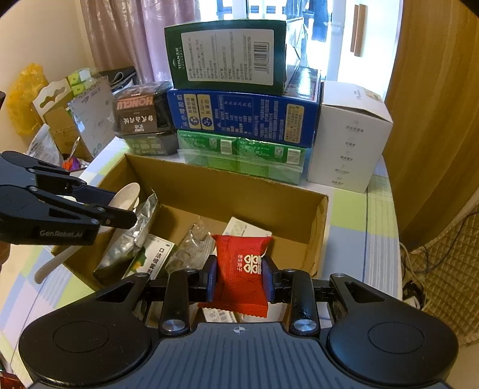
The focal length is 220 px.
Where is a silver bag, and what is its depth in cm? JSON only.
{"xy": [131, 236], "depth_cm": 33.4}
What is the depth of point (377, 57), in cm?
43.1
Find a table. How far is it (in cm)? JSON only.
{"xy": [374, 227], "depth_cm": 37.6}
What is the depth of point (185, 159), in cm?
49.5
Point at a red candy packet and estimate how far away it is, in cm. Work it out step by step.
Position in the image: (242, 269)
Edges: (233, 311), (246, 236)
Apparent span = √((246 − 233)² + (311 − 236)²) = 76 px
Physical span ≈ 4.9 cm
Depth = focal length × physical span ÷ apparent span = 220 × 4.9 ÷ 76 = 14.2 cm
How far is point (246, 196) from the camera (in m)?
0.32
